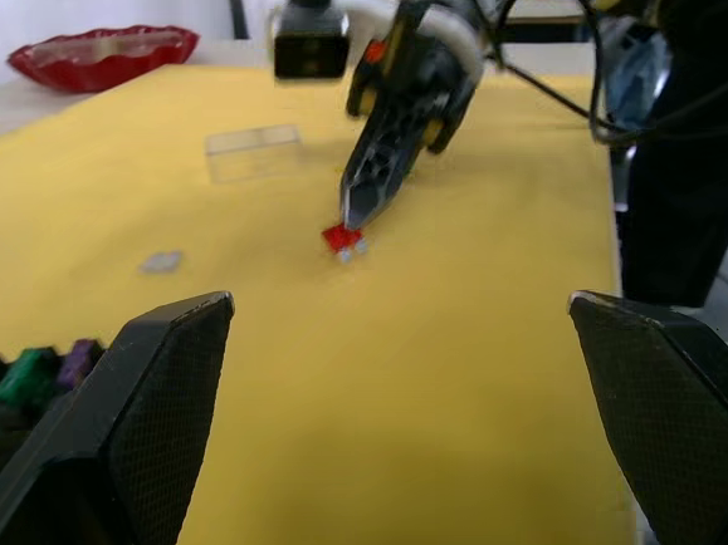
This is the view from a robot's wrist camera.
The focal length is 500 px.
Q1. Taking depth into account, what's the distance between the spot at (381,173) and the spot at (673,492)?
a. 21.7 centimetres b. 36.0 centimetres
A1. a

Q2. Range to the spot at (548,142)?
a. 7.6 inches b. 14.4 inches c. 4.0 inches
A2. b

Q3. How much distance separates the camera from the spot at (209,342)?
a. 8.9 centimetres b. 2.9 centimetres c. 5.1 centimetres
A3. a

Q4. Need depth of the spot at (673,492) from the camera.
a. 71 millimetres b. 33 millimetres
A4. a

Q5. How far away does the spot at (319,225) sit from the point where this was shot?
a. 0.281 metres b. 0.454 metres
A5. a

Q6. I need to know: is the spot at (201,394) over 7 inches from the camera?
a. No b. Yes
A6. a

